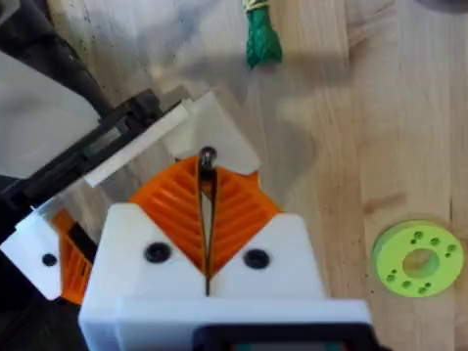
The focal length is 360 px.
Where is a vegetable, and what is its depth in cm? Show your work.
Position in the image: (261, 41)
Edges: (247, 34), (276, 32)
Span in the image = √((276 − 247)² + (34 − 32)²) = 29 px
Physical span ≈ 2.7 cm
Distance from the camera = focal length × physical span ÷ span in the image = 360 × 2.7 ÷ 29 = 33.5 cm
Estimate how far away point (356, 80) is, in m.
0.362
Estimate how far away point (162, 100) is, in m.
0.384
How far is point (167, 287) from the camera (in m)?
0.121
